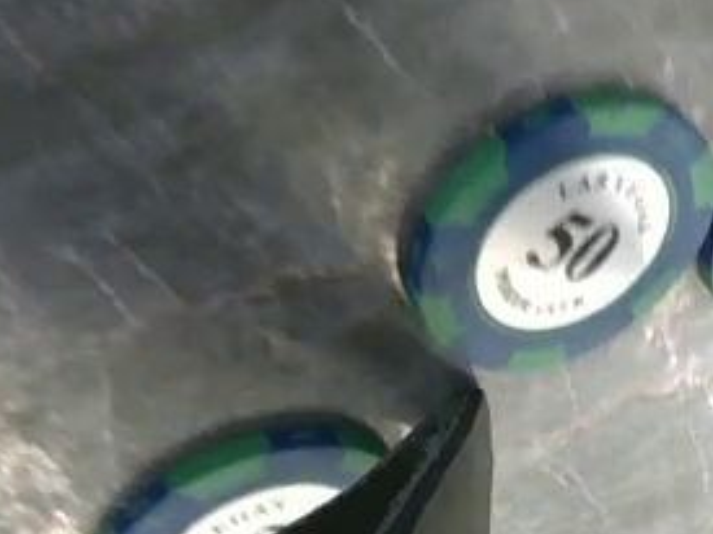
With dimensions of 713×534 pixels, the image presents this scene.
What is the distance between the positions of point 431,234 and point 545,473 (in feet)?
0.194

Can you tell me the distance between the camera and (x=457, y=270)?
12.9 cm

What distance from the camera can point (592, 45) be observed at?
116 mm

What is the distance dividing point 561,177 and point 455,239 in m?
0.014

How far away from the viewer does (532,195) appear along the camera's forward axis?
0.410ft

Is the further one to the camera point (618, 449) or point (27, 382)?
point (618, 449)

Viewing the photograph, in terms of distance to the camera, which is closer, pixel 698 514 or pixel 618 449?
pixel 618 449

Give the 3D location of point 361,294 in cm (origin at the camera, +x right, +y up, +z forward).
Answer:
(0.1, -0.3, 13.0)

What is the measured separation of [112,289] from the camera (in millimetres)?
118

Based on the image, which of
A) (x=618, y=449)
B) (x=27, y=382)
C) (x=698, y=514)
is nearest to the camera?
(x=27, y=382)

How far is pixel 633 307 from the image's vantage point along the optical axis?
145 millimetres

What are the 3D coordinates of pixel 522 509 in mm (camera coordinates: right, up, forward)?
(26, -37, 172)

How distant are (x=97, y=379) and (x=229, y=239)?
0.021 metres

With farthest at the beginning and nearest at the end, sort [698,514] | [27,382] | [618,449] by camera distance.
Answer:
[698,514]
[618,449]
[27,382]

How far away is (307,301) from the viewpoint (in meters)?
0.127

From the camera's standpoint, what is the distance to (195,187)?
11.3 centimetres

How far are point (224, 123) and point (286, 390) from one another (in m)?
0.039

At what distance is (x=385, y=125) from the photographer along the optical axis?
0.377ft

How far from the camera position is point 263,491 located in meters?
0.143

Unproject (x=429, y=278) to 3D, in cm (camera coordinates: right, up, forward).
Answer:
(0.8, -0.1, 12.8)

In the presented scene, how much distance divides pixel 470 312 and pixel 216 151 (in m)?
0.038
